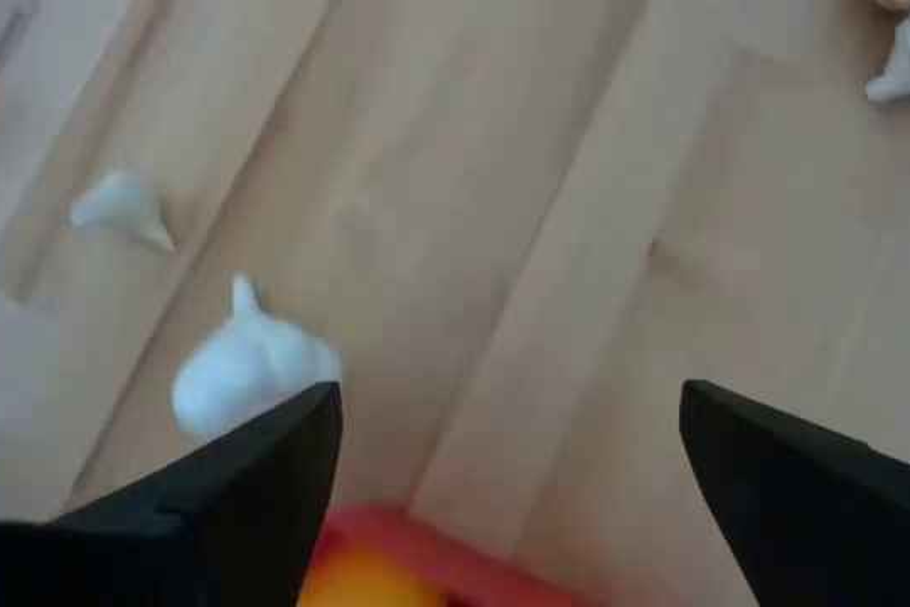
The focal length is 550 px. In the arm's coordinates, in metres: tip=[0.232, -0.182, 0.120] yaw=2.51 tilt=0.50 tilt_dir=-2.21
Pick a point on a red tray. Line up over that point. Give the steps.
Red tray: at (432, 565)
Going straight down, the gripper lands at: (492, 396)
Gap right in the image ≈ -0.023 m
Gap up in the image ≈ -0.054 m
Image right, in the arm's axes = (cos(yaw), sin(yaw)) = (cos(2.51), sin(2.51)) = (-0.807, 0.590)
Image up, in the arm's axes = (-sin(yaw), cos(yaw)) = (-0.590, -0.807)
Move = gap right * image right + gap up * image up = -0.023 * (-0.807, 0.590) + (-0.054) * (-0.590, -0.807) = (0.050, 0.030) m
Target = tip + move = (0.232, -0.182) + (0.050, 0.030) = (0.282, -0.152) m
Length of the move = sqrt(0.050^2 + 0.030^2) = 0.058 m
Already lined up (within 0.02 m)? 0.058 >= 0.02, so no
